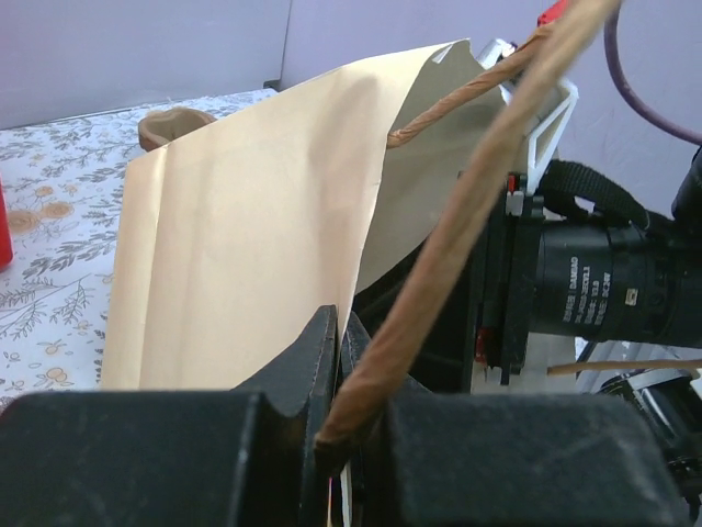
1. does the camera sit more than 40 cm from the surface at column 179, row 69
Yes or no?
Yes
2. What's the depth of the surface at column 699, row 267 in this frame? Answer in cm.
17.9 cm
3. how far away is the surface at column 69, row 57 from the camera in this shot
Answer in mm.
589 mm
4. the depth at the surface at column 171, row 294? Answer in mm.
211 mm
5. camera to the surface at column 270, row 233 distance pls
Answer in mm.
177 mm
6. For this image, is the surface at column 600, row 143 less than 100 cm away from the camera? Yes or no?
Yes
